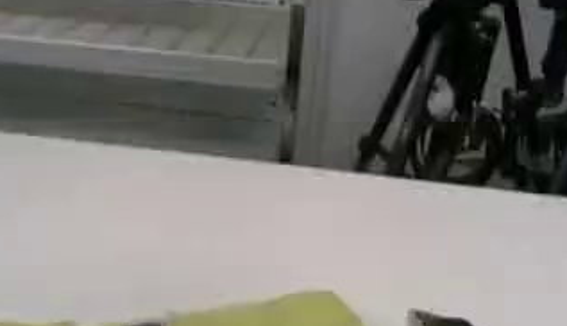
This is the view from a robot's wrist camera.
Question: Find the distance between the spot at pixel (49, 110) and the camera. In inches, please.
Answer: 49 inches

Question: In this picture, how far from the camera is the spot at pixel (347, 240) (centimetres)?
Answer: 32 centimetres

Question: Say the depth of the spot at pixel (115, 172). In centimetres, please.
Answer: 37 centimetres

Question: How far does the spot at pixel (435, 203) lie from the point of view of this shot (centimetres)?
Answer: 37 centimetres

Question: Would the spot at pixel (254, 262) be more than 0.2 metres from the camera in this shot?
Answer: Yes

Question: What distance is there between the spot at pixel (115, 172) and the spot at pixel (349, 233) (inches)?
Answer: 6 inches

